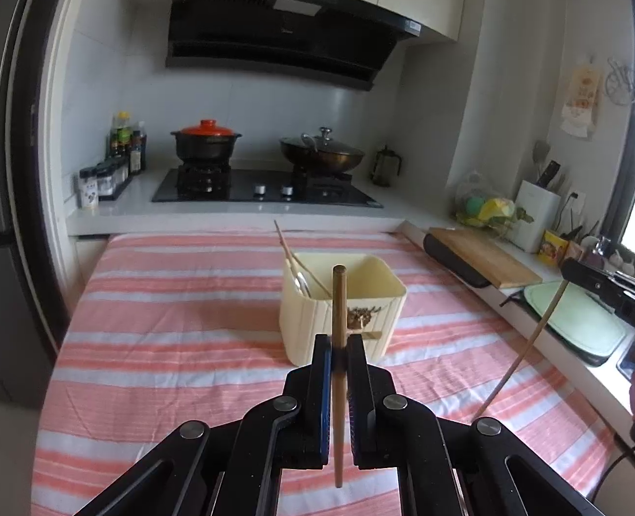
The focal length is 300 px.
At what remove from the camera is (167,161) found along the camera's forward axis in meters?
1.110

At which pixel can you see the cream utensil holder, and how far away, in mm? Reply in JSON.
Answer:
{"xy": [304, 329], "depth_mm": 380}

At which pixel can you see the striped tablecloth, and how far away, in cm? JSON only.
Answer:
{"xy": [167, 334], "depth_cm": 41.2}

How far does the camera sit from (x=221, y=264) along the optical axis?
2.035ft

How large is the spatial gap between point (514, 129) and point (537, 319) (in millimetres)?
776

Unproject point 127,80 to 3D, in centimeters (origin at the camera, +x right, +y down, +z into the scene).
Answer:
(-77.6, -71.3, 88.2)

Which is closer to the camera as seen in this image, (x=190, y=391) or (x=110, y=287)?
(x=190, y=391)

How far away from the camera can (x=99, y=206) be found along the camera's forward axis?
0.674m

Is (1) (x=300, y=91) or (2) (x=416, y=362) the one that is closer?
(2) (x=416, y=362)

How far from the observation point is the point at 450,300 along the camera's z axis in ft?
2.088

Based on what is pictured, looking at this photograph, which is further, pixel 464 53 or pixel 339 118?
pixel 339 118

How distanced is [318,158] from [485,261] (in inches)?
23.65

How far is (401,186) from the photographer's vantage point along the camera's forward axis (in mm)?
1293

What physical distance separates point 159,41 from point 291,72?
1.897 ft

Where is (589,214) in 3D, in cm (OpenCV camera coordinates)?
(96.3, -16.5, 74.0)

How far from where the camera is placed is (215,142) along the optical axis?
2.840 ft

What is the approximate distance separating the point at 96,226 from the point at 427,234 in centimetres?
91.8

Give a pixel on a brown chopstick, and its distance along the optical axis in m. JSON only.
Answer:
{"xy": [338, 295], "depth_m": 0.132}

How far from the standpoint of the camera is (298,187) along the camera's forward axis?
1.045 metres

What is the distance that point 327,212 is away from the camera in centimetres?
86.8
